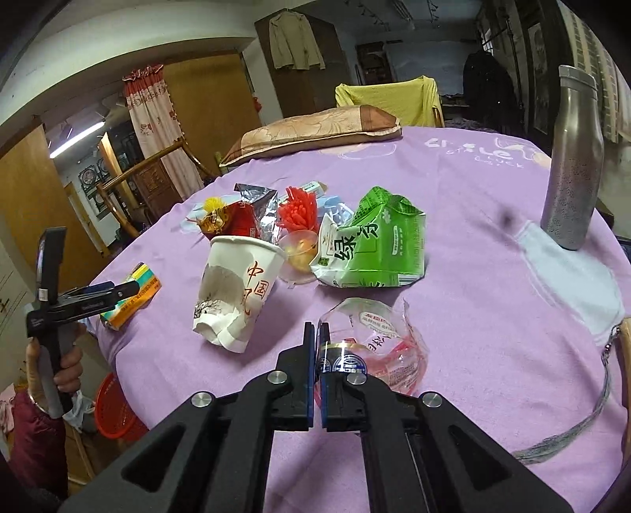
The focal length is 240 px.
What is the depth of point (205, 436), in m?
0.05
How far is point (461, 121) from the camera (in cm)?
234.8
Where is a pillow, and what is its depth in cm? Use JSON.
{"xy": [312, 130], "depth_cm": 65.1}
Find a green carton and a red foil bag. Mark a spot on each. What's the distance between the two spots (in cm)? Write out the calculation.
Green carton: at (375, 245), depth ≈ 17.7 cm
Red foil bag: at (241, 219), depth ≈ 26.6 cm
Gap across the image ≈ 13.6 cm
Depth gap = 26.6 − 17.7 = 8.9 cm
Straight-line distance = √(gap across the image² + depth gap²) = √(13.6² + 8.9²) = 16.3 cm
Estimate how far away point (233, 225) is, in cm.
27.5
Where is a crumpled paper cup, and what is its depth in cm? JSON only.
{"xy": [237, 288], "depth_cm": 17.7}
